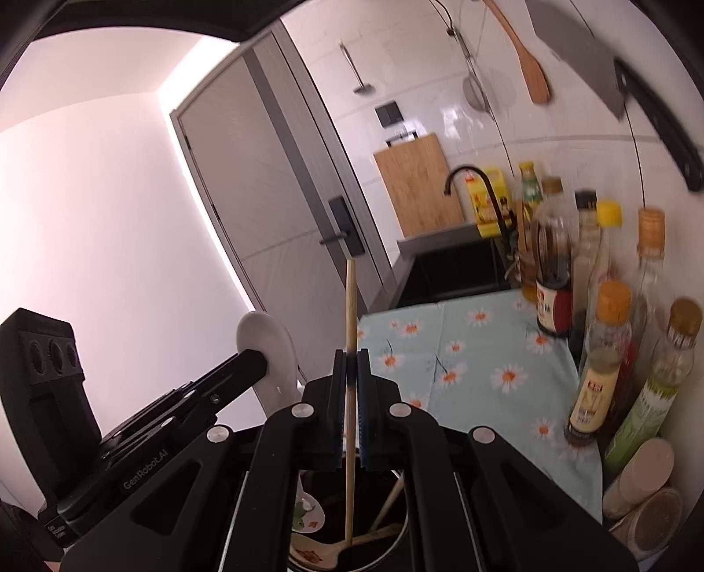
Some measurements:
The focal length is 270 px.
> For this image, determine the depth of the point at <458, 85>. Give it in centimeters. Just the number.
68.8
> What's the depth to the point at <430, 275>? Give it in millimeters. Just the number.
993
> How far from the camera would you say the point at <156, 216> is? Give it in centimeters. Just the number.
115.1
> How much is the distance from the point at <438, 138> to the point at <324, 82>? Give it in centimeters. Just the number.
51.2
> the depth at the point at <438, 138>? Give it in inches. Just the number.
32.6
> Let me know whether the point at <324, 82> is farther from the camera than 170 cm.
no
